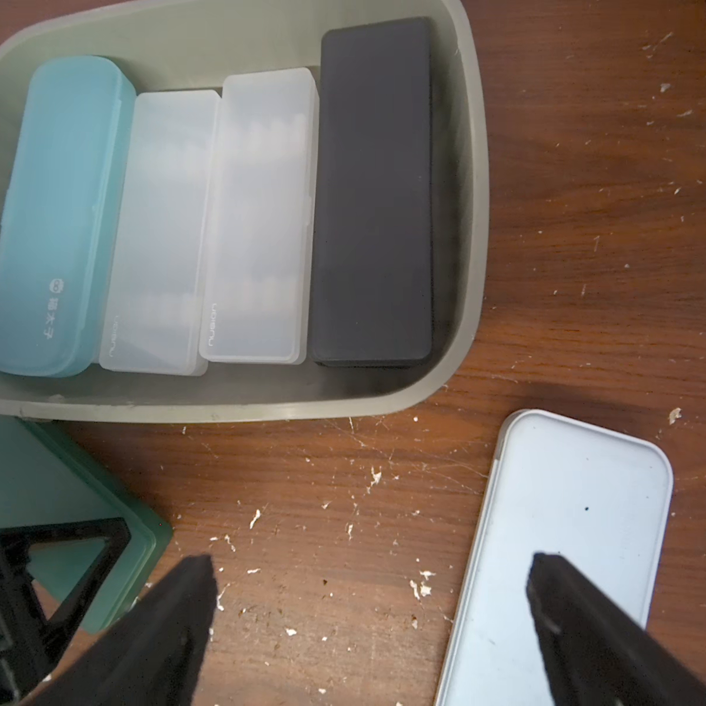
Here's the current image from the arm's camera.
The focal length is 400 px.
Shift needed to aim at the black case located at (370, 287), excluding any forward motion, in inches?
-> Right 0.4 inches / up 0.6 inches.
Robot self-check: advance 15 inches in gripper direction; still short of the black case located at (370, 287)?
1) No
2) Yes
-> 1
